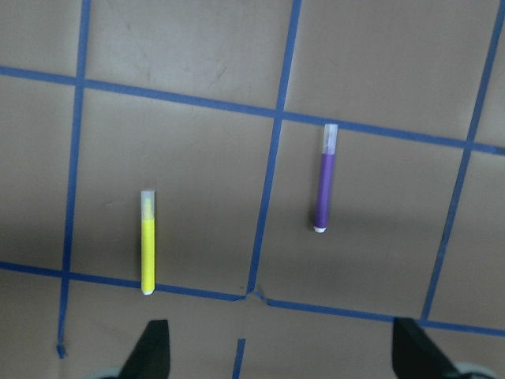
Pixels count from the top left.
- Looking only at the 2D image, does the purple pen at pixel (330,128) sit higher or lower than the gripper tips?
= higher
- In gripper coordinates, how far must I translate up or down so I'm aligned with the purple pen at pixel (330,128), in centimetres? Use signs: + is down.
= -10.3
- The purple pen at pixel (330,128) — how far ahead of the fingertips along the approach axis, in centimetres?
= 28.7
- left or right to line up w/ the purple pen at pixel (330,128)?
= right
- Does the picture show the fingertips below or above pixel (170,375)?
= above
